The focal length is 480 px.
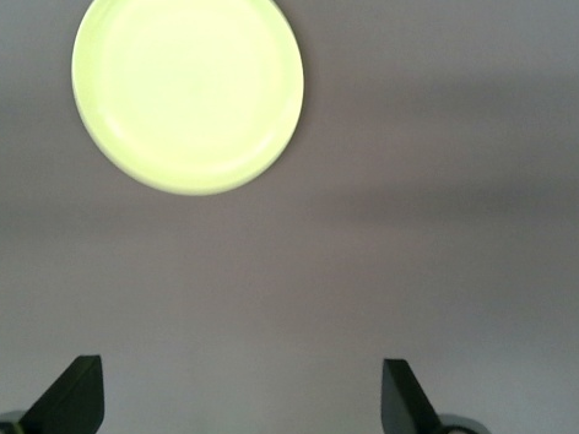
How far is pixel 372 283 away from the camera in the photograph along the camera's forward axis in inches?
18.94

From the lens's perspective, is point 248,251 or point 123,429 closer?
point 248,251

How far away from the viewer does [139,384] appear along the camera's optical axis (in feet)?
1.750

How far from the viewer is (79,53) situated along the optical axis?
1.199 ft

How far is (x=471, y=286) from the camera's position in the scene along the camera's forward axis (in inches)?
19.08

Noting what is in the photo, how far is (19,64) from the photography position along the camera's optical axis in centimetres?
38.0

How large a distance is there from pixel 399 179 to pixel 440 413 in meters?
0.303

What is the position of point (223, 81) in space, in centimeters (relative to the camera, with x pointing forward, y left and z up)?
(38.7, 5.4, 11.2)

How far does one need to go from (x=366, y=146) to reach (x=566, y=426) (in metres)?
0.433

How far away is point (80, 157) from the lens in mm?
417

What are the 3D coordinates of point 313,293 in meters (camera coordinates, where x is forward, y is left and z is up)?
(0.485, -0.024, -0.077)

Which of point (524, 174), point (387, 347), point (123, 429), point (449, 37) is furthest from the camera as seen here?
point (123, 429)

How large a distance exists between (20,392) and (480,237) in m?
0.527

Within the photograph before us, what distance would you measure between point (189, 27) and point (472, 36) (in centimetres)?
22.8

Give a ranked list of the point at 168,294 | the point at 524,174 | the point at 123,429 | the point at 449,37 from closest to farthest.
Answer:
the point at 449,37 < the point at 524,174 < the point at 168,294 < the point at 123,429

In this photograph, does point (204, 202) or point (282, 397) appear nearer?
point (204, 202)

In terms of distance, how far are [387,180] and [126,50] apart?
0.248 meters

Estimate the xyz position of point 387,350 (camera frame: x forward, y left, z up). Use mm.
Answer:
(519, -105, -143)

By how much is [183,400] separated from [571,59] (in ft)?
1.687

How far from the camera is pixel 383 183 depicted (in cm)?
43.3

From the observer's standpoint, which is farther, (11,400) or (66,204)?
(11,400)

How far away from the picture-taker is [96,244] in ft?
1.492

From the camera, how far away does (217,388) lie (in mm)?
538
